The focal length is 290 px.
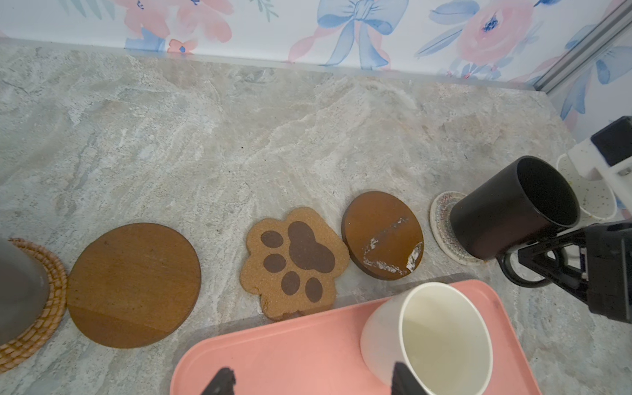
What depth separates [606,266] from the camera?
0.234m

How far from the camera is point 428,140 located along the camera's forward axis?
0.457 metres

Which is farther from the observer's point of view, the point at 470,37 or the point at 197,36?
the point at 470,37

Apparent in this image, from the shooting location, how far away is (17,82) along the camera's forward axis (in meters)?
0.317

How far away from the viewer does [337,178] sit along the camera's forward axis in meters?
0.377

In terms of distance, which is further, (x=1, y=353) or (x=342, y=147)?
(x=342, y=147)

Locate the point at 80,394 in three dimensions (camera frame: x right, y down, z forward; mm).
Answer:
(-188, 147, 216)

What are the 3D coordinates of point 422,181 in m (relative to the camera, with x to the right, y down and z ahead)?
(0.152, -0.020, 0.416)

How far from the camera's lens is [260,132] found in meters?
0.377

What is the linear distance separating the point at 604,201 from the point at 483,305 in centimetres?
20.1

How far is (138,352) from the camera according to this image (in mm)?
239

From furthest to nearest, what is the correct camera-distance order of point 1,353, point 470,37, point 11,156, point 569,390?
point 470,37, point 569,390, point 11,156, point 1,353

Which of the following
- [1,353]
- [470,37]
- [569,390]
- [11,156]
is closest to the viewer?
[1,353]

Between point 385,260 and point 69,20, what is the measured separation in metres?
0.470

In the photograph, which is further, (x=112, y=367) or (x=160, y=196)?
(x=160, y=196)

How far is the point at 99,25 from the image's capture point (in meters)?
0.370

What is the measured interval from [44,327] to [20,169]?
0.151 meters

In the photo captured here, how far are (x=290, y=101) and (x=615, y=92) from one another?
639 mm

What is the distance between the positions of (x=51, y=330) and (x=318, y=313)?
8.91 inches

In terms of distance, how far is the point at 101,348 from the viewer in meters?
0.233

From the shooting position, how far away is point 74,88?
1.090 ft

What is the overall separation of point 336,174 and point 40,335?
1.062 ft

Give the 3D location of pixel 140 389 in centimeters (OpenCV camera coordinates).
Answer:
(-14.6, 15.0, 22.8)
